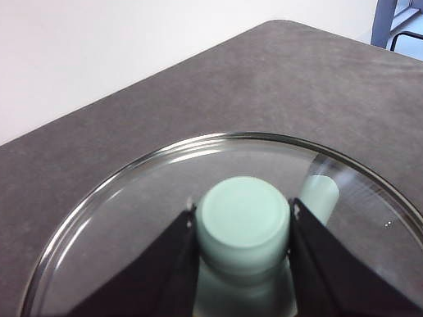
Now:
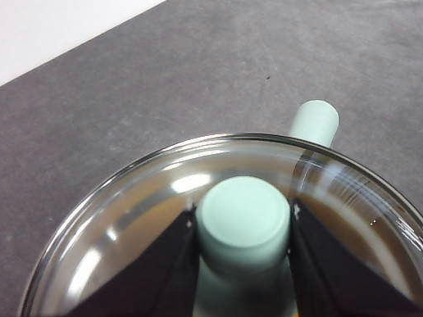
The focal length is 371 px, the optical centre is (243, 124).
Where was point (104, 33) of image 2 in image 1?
[138, 82]
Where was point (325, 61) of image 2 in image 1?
[335, 124]
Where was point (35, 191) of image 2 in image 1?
hidden
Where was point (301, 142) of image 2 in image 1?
moved
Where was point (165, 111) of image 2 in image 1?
hidden
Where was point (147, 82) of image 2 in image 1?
[174, 131]
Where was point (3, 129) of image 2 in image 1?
[44, 165]
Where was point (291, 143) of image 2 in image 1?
moved
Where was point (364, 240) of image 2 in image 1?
hidden
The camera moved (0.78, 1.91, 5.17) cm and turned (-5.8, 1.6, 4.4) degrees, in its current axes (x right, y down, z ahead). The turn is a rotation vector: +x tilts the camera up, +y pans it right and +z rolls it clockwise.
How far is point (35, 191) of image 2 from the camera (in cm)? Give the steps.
Same point in image 1: hidden, so can't triangulate
Depth ~ 37.0 cm
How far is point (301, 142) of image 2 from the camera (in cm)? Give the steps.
Same point in image 1: it moved, so can't triangulate
Depth ~ 19.2 cm
